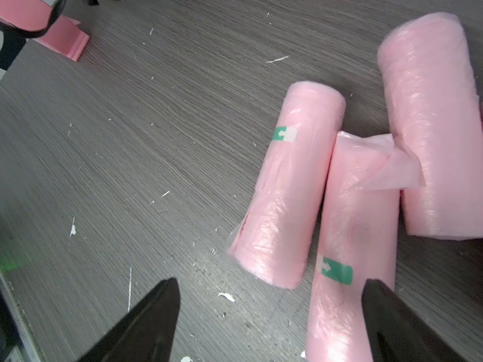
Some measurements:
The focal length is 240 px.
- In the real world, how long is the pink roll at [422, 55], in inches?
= 5.3
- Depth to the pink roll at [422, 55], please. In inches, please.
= 6.2
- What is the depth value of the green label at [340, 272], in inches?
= 5.5
